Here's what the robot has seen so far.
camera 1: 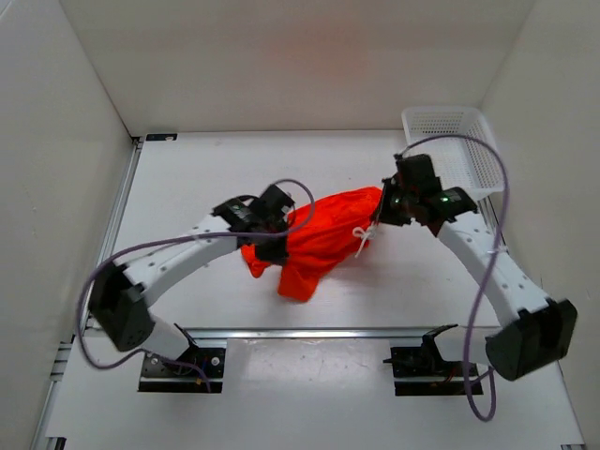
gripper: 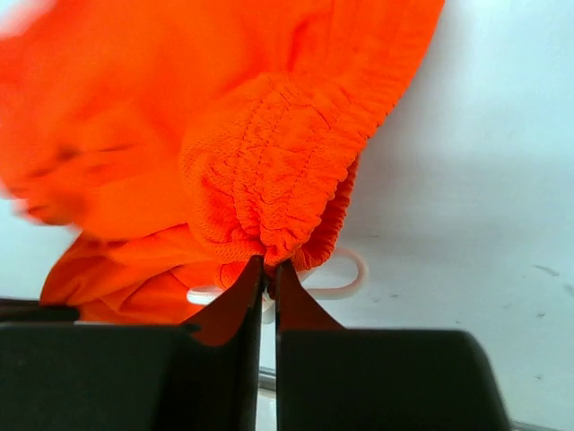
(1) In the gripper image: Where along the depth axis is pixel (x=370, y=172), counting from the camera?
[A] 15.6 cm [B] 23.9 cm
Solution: B
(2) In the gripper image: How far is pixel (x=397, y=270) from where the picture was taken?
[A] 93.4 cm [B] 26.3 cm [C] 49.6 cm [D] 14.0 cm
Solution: B
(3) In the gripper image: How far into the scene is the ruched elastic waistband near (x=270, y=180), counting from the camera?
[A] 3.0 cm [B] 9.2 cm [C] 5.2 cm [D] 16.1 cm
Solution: D
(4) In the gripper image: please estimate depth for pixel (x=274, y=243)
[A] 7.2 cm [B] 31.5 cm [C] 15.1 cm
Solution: C
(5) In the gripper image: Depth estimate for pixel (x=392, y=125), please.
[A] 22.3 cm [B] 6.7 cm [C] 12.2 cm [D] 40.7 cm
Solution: A
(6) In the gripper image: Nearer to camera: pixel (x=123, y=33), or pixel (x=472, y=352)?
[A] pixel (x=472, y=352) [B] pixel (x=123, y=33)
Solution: A
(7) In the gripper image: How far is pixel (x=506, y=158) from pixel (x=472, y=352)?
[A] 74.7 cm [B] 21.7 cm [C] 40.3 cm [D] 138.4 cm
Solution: B
